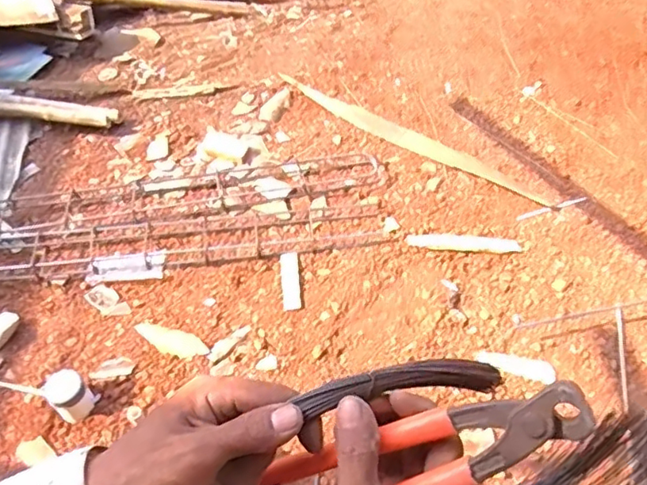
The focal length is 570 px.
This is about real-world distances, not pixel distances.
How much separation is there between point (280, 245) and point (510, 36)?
1.527 meters

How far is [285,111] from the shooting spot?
7.805 ft

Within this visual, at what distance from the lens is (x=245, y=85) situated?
250.3 centimetres

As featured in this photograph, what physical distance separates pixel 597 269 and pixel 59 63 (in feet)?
7.822

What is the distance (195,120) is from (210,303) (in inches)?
36.55

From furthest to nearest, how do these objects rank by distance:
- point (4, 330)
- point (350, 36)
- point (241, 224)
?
point (350, 36), point (241, 224), point (4, 330)

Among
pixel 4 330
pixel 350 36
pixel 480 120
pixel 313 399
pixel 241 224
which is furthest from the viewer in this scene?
pixel 350 36

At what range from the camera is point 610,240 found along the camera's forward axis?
6.263 feet

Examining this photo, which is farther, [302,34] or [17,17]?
[302,34]

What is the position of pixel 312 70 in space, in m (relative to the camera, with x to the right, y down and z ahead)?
(-0.047, -0.764, 2.539)

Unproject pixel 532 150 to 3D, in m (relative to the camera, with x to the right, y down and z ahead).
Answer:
(0.796, -0.352, 2.185)

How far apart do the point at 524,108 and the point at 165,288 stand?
5.147ft

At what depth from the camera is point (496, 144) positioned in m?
2.204

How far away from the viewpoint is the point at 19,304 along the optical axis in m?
1.784

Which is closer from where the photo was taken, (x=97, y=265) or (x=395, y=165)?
(x=97, y=265)

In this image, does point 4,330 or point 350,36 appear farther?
point 350,36

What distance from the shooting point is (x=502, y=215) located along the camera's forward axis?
198.1 centimetres

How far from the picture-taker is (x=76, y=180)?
2.194 meters

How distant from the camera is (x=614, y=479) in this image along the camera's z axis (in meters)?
1.360

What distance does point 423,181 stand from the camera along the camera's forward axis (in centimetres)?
209.6

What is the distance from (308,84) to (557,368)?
5.104 ft

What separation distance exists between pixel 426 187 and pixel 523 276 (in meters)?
0.483

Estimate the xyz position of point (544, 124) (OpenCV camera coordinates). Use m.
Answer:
(0.871, -0.468, 2.262)
